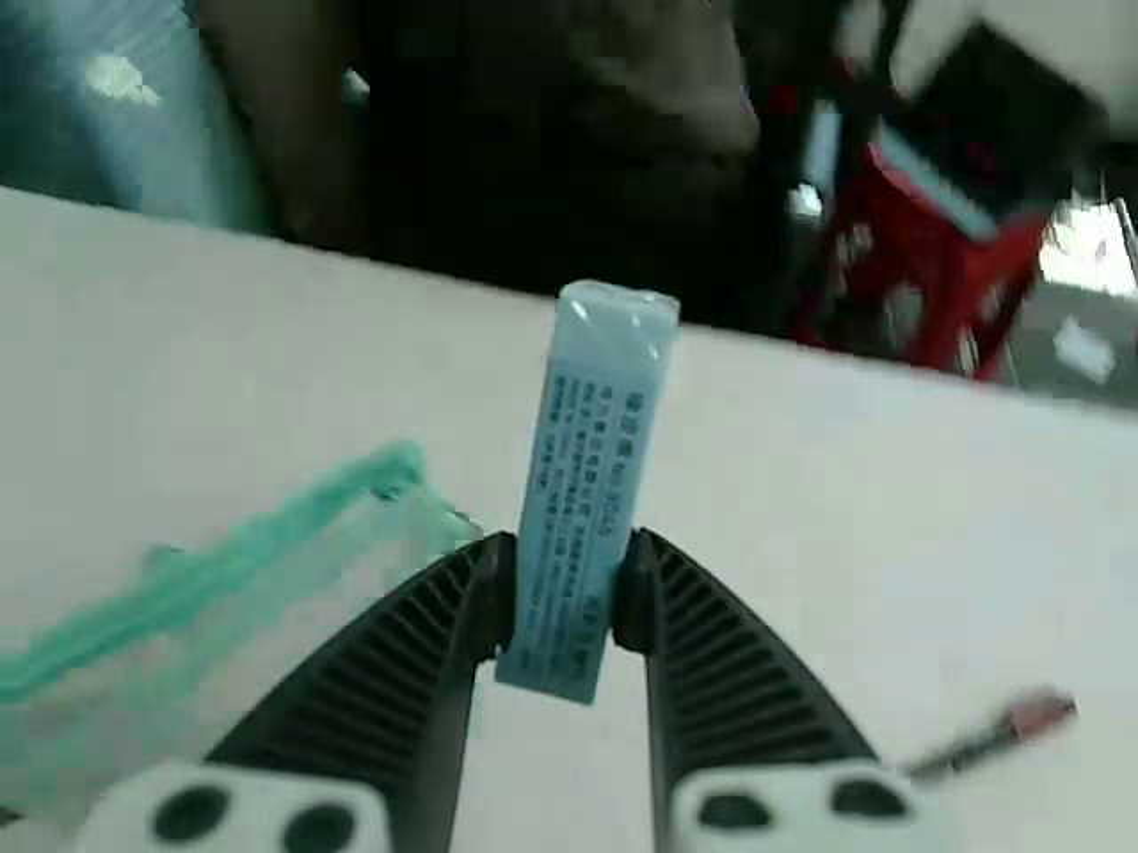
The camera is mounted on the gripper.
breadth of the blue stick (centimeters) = 1.8
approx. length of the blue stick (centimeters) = 7.0
